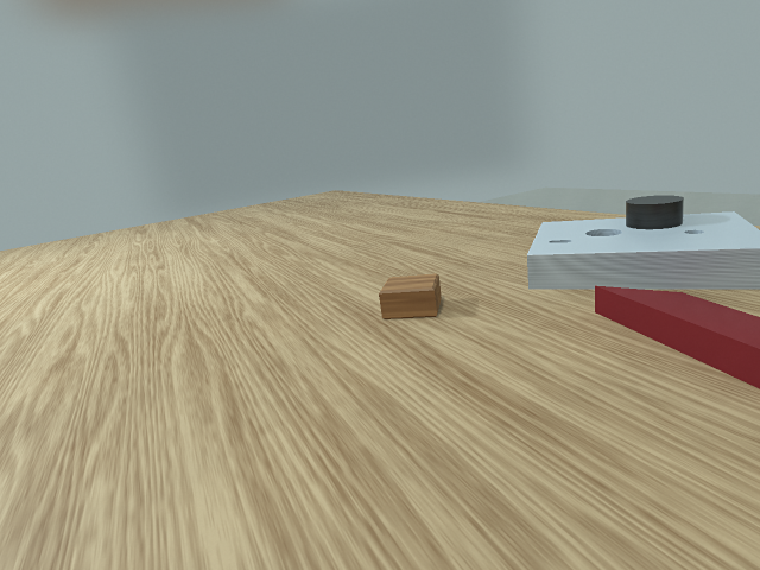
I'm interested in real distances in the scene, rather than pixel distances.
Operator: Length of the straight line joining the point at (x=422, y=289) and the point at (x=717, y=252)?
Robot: 17.7cm
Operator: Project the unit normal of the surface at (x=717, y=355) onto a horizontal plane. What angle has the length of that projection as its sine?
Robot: 90°
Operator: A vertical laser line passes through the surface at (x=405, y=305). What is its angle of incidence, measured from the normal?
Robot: 90°
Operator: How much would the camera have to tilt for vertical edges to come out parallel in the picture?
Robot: 17°
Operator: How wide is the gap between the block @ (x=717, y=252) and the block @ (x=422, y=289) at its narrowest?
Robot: 6.1cm
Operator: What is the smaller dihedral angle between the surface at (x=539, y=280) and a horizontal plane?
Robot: 90°
